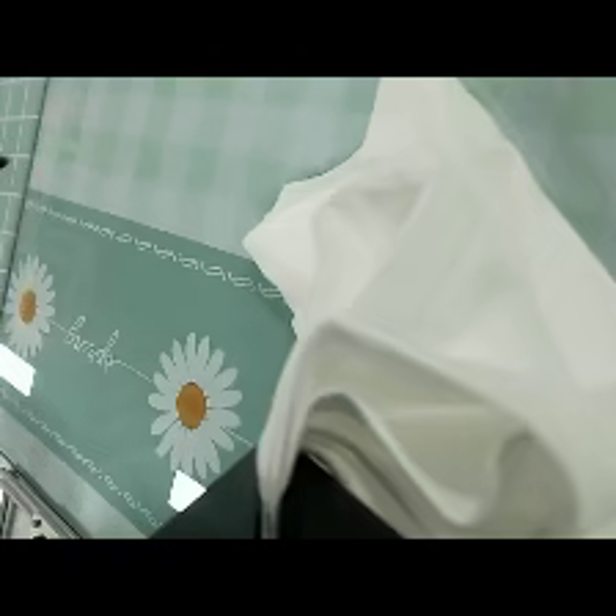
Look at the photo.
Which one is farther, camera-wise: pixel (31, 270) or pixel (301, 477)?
pixel (31, 270)
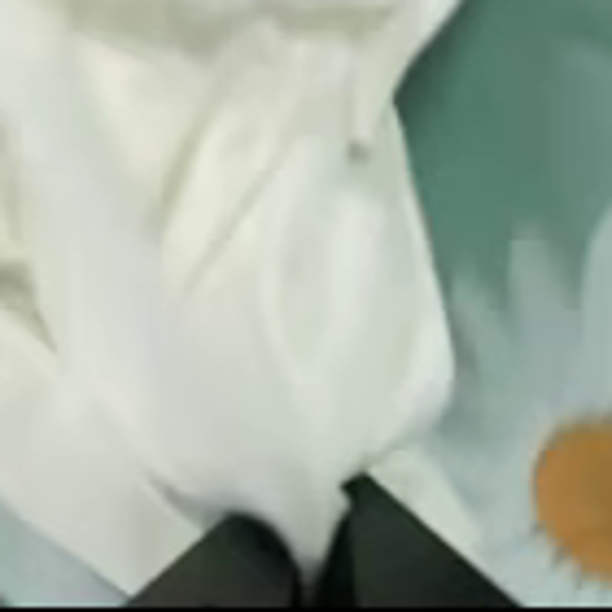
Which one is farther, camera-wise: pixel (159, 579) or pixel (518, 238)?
pixel (518, 238)
